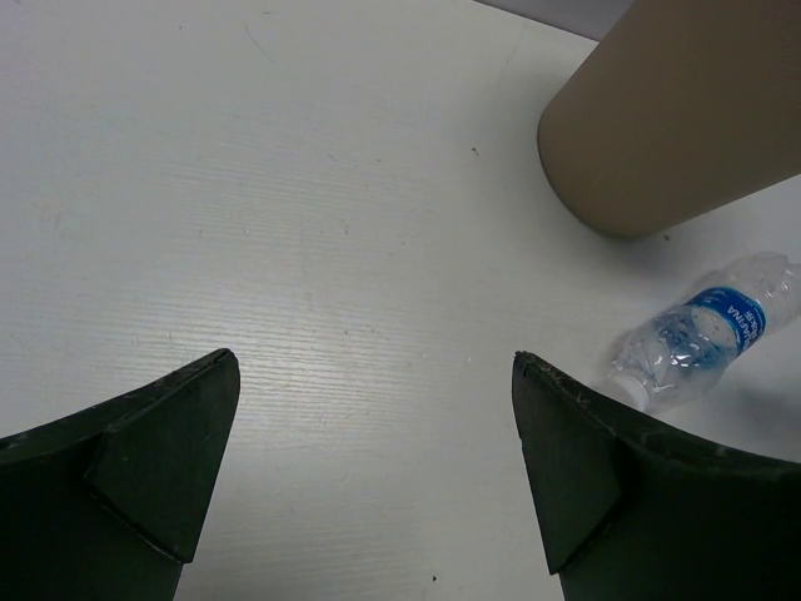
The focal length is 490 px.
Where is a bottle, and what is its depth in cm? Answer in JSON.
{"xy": [677, 356], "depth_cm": 35.4}
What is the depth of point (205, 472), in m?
0.124
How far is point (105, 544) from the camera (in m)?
0.081
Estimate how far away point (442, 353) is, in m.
0.348
